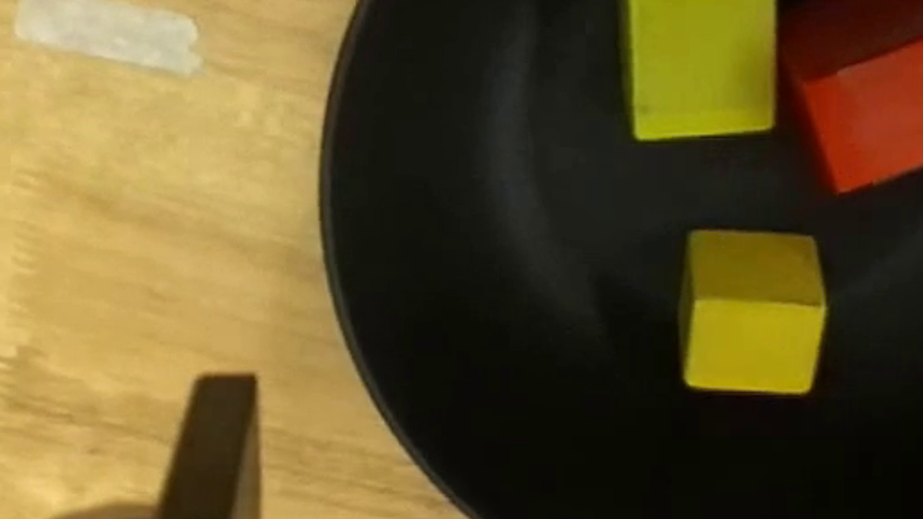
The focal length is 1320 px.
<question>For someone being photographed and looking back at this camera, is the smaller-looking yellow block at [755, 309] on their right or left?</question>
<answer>left</answer>
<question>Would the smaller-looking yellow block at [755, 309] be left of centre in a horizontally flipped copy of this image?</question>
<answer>yes</answer>
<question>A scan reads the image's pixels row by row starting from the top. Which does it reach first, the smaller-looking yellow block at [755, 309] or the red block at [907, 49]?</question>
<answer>the red block</answer>
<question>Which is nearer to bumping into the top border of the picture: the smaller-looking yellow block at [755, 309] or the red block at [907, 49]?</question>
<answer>the red block</answer>
